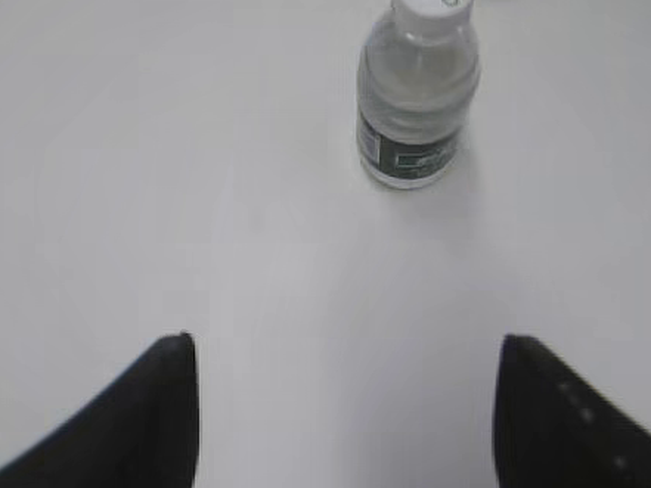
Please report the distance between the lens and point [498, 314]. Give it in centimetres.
about 41.4 centimetres
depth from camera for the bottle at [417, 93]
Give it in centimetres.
about 32.3 centimetres
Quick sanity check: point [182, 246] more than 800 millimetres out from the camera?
no
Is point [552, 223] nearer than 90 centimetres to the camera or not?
yes
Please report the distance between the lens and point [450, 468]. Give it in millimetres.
about 396 millimetres
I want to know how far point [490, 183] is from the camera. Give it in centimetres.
about 43.2 centimetres
